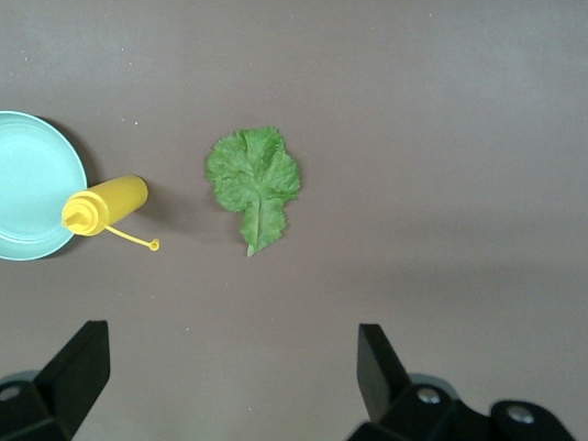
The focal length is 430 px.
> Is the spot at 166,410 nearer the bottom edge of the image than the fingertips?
yes
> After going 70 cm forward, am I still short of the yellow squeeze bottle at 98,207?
no
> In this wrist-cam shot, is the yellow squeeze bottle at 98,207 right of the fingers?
no
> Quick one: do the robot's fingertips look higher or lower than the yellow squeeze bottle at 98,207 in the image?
lower
